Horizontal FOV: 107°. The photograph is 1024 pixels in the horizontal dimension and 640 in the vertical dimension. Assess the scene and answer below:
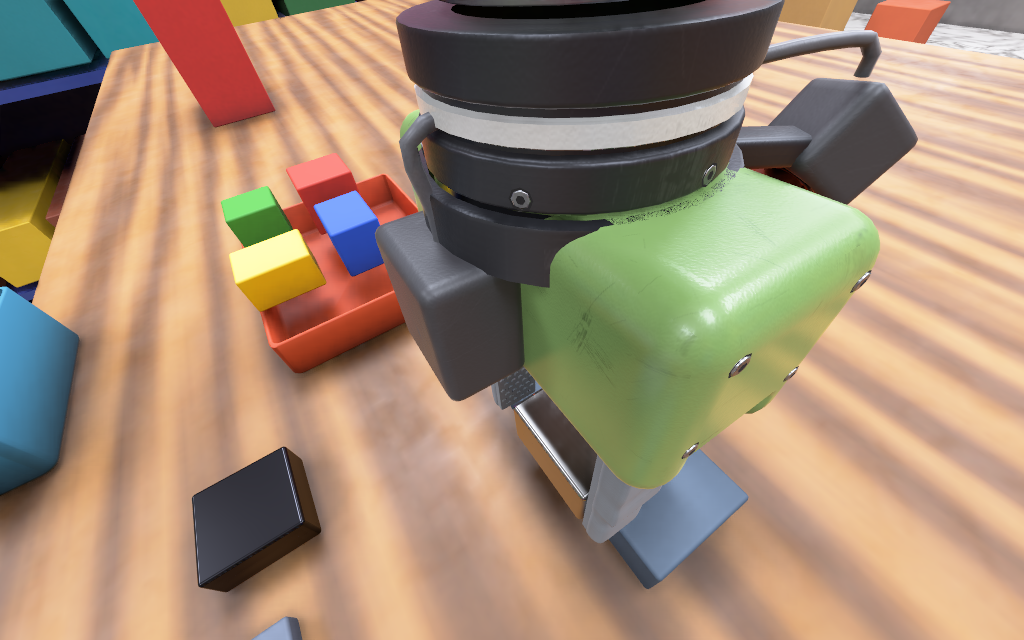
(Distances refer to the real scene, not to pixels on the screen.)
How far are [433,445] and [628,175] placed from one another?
0.216 m

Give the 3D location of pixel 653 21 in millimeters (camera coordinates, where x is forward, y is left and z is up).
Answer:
(46, -17, 36)

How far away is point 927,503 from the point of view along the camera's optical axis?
0.197 meters

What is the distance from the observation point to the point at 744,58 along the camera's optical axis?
0.052 m

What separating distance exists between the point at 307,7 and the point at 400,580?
214.2 cm

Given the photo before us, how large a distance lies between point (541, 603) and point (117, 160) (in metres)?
0.799

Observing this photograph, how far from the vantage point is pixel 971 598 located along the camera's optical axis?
17.1 centimetres

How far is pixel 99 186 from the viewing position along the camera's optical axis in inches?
20.13

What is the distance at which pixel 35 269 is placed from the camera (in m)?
1.611

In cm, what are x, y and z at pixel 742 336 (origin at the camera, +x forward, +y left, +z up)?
(4.8, -2.9, -0.2)

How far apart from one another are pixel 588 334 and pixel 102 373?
40.5cm

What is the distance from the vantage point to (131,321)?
1.090 feet

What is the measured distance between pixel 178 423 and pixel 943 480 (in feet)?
1.516

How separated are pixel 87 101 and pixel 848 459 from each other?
11.060 feet

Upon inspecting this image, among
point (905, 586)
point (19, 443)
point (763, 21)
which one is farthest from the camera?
point (19, 443)

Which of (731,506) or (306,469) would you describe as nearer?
(731,506)

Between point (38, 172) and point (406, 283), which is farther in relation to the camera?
point (38, 172)

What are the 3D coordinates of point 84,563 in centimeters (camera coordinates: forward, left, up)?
(20.8, 23.3, -13.3)

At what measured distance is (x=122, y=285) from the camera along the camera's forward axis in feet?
1.203

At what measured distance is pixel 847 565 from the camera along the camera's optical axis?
0.599 feet

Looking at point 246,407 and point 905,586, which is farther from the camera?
point 246,407

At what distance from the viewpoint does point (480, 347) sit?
84 millimetres

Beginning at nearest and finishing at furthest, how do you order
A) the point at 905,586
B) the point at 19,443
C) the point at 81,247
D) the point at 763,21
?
the point at 763,21, the point at 905,586, the point at 19,443, the point at 81,247
